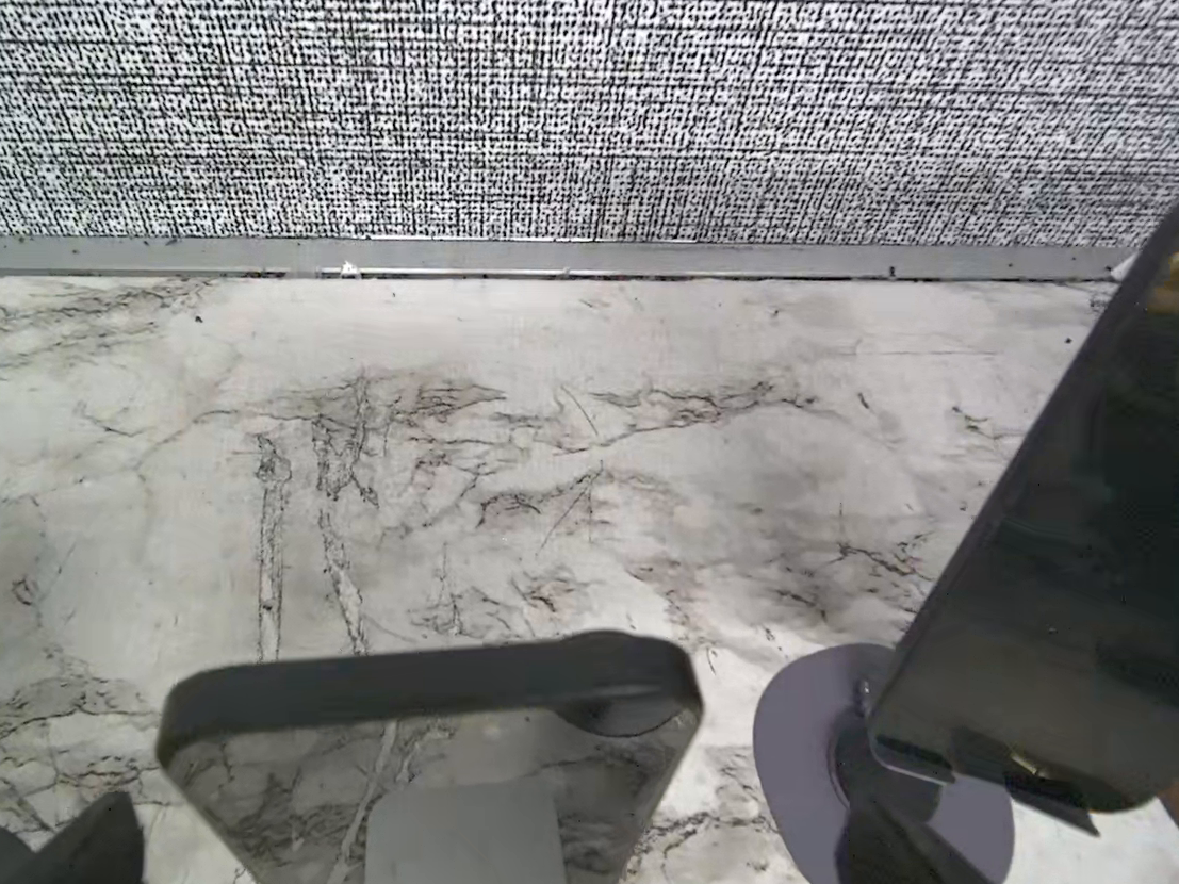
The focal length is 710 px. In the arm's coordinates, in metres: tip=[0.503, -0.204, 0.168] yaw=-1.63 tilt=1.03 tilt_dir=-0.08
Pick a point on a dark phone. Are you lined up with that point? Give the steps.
Dark phone: at (290, 743)
Going straight down, the gripper lands at: (476, 851)
Offset right in the image ≈ -0.024 m
Offset up in the image ≈ 0.010 m
Image right, in the arm's axes = (cos(yaw), sin(yaw)) = (cos(-1.63), sin(-1.63)) = (-0.059, -0.998)
Image up, in the arm's axes = (-sin(yaw), cos(yaw)) = (0.998, -0.059)
Move = offset right × image right + offset up × image up = -0.024 × (-0.059, -0.998) + 0.010 × (0.998, -0.059) = (0.011, 0.023) m
Goal = tip + move = (0.503, -0.204) + (0.011, 0.023) = (0.514, -0.181) m
Length of the move = √(0.011² + 0.023²) = 0.025 m
Lined up (within 0.02 m)? 0.025 ≥ 0.02, so no
